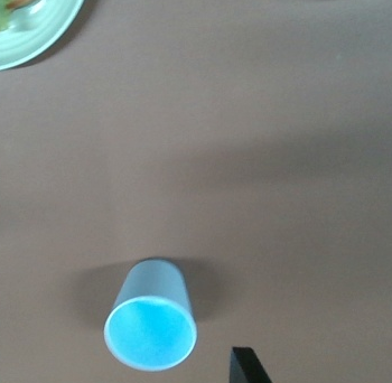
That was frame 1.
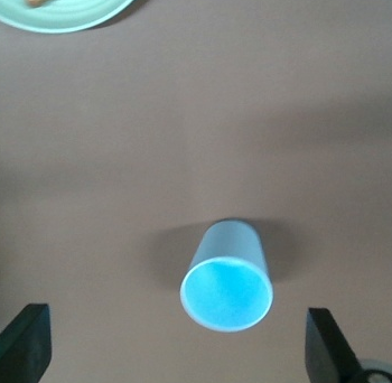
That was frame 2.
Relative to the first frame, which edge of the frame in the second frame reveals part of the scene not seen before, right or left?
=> Left.
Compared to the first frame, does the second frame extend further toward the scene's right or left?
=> Left.
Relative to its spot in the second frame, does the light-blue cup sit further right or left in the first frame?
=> Left.
